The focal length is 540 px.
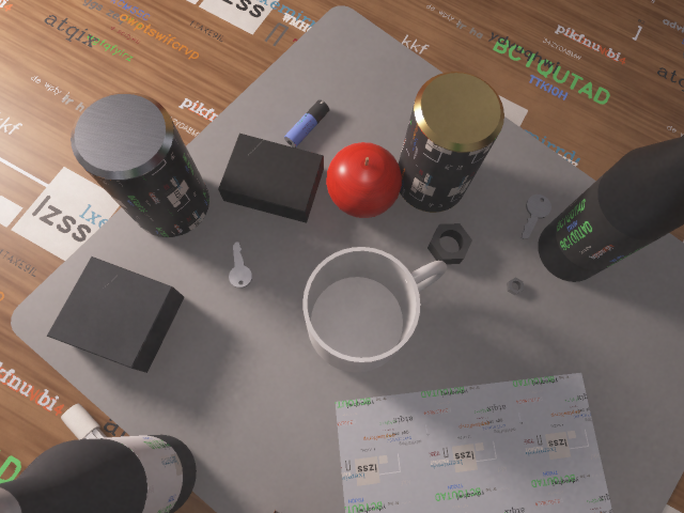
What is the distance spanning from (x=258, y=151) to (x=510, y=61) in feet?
0.903

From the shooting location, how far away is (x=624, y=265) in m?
0.474

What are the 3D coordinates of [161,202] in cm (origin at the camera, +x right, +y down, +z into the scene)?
(-13.2, -4.0, 40.4)

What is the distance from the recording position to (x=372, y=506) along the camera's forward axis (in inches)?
16.19

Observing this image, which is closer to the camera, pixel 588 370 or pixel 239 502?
pixel 239 502

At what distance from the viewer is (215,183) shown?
0.489 metres

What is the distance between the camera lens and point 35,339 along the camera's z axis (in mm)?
445

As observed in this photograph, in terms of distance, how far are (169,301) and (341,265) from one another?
137 mm

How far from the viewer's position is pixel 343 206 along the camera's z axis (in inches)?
17.64

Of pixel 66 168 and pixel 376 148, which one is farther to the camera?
pixel 66 168

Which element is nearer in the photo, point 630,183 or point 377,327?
point 630,183

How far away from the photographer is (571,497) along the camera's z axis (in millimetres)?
415

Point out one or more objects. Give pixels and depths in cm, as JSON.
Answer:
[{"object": "battery", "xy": [307, 123], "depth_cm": 49.3}, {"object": "box", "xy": [271, 177], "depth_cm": 46.2}, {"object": "bottle", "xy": [659, 186], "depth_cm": 31.7}, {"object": "can", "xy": [448, 139], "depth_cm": 37.0}]

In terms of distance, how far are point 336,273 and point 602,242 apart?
0.667 feet

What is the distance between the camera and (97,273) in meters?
0.424

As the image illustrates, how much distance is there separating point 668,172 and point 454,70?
274 millimetres

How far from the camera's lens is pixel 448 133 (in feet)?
1.218

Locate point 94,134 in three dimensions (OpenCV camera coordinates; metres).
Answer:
(-0.162, -0.081, 0.364)
